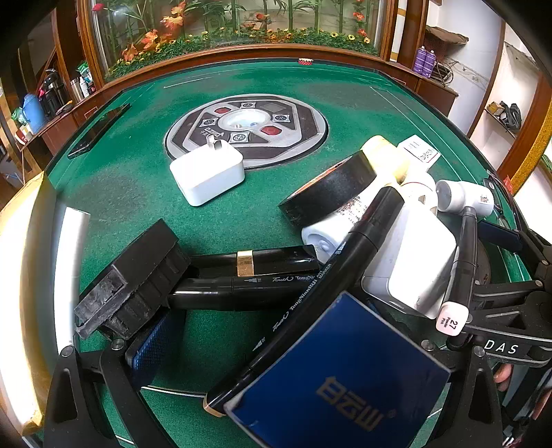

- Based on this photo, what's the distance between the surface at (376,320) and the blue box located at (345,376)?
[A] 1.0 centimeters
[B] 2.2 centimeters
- B
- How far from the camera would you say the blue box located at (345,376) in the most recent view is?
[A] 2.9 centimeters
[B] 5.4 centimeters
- B
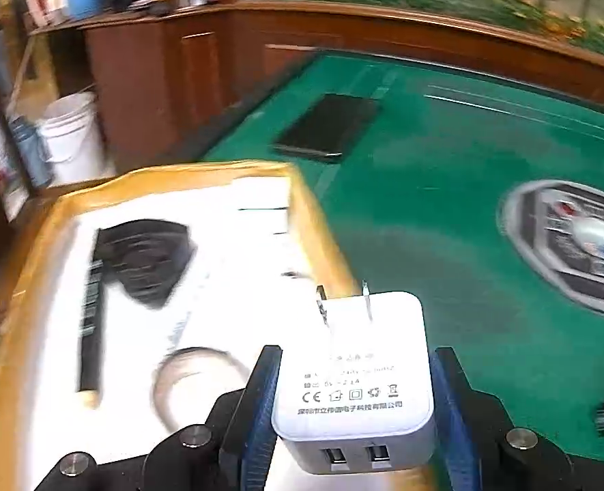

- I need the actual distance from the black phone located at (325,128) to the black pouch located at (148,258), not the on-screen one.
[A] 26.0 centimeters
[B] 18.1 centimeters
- A
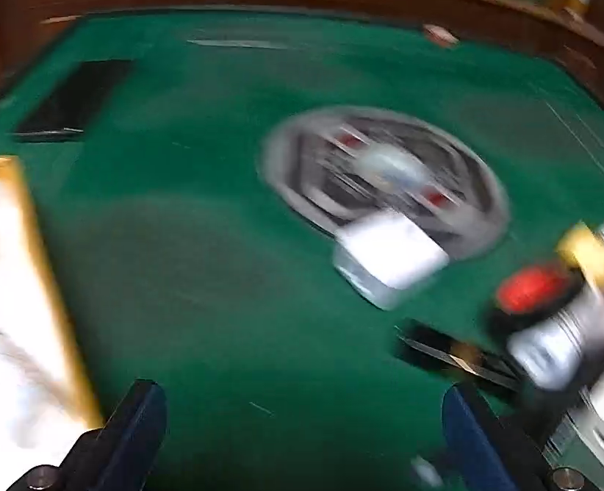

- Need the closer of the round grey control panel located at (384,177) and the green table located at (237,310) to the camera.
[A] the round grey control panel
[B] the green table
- B
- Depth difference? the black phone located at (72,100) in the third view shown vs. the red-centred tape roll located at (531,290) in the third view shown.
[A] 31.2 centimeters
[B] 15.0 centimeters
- B
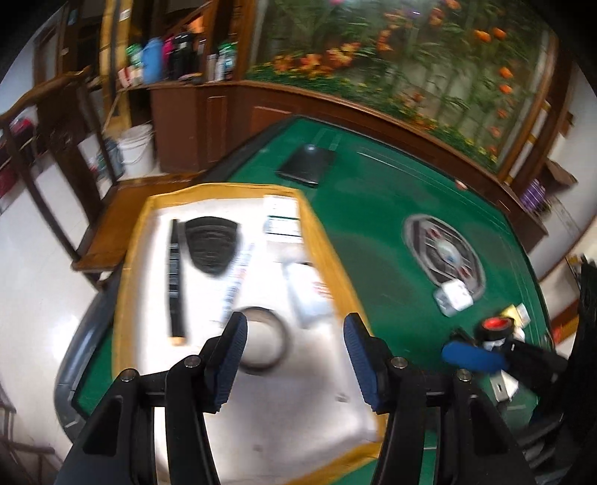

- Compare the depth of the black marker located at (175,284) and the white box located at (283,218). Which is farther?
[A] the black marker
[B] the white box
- B
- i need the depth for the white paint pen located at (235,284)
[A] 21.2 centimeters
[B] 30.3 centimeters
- A
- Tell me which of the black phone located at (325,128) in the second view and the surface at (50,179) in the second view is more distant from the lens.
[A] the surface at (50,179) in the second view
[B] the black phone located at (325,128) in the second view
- A
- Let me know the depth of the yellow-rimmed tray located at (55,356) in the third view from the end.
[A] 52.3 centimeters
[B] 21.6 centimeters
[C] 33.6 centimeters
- B
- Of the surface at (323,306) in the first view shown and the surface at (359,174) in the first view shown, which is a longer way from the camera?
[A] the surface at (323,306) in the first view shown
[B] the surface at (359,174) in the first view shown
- B
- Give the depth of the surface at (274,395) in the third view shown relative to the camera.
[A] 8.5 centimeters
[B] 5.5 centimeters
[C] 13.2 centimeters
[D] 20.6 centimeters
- D
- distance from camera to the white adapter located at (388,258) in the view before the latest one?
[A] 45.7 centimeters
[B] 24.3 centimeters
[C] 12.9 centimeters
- B
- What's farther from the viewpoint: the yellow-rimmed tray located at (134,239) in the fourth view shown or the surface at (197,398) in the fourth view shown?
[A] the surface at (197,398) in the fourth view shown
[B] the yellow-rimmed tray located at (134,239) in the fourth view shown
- B
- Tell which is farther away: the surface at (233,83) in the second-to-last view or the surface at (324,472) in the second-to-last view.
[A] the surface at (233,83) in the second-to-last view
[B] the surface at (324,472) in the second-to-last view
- A
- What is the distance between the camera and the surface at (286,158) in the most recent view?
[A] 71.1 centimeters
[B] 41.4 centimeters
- B
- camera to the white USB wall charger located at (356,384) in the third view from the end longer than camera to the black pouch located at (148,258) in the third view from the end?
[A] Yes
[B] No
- B
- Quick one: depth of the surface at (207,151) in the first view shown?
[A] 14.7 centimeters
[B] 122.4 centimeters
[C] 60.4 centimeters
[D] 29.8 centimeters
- A
